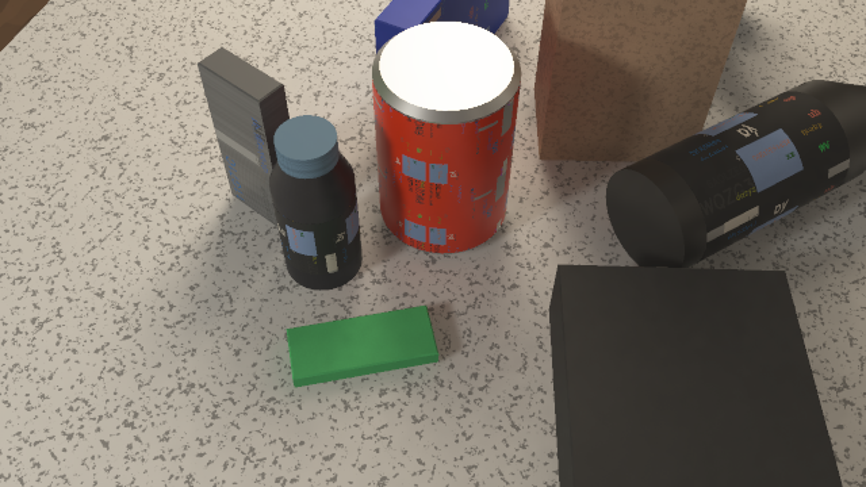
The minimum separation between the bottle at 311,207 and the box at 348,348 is 1 inch.
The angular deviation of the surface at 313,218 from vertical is 1 deg.
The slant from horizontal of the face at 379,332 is 0 deg.
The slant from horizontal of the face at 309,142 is 0 deg.
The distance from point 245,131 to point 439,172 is 4 inches.
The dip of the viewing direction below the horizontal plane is 52 deg.
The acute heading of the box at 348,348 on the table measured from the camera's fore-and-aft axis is 78 deg.
